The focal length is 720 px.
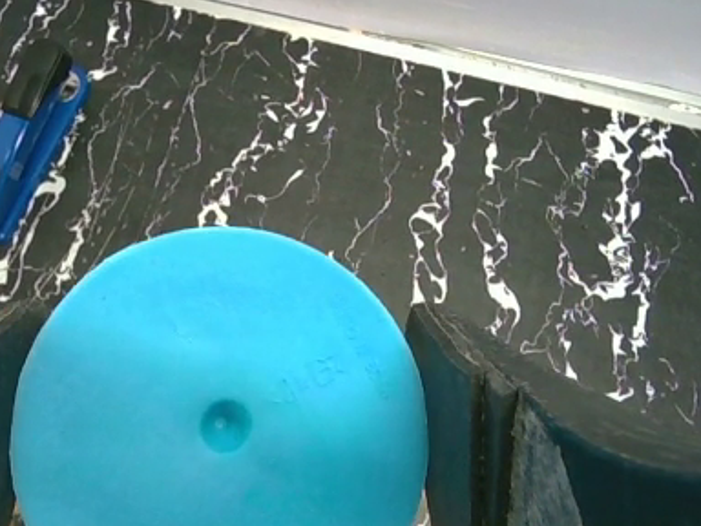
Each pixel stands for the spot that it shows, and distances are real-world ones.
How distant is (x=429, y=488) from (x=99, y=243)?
0.429 m

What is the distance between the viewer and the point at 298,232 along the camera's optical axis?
20.96 inches

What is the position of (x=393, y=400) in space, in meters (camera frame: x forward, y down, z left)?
(0.132, 0.025, -0.007)

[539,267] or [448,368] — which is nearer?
[448,368]

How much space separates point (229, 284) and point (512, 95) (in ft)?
1.627

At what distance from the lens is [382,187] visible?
0.550m

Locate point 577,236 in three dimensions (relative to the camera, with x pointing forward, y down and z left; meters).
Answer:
(0.558, -0.020, -0.168)

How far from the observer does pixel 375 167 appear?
21.84 inches

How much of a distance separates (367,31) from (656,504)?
0.567 m

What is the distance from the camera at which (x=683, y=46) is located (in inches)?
22.26

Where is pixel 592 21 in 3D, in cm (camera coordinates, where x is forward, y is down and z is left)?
(55.6, -18.3, -18.1)

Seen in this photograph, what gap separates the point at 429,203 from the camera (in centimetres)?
55.2

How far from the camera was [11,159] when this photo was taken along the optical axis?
0.477 metres

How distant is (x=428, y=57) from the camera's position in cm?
58.7

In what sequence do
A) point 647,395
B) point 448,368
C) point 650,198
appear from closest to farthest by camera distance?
point 448,368 < point 647,395 < point 650,198

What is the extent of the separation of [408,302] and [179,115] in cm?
22.6

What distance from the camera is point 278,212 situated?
1.754ft

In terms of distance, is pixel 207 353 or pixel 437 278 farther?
pixel 437 278

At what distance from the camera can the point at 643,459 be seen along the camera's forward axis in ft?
0.230

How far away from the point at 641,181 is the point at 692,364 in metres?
0.140

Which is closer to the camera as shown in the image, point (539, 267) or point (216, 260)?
point (216, 260)

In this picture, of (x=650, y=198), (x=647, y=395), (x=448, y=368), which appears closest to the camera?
(x=448, y=368)

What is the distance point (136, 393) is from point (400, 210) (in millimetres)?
432
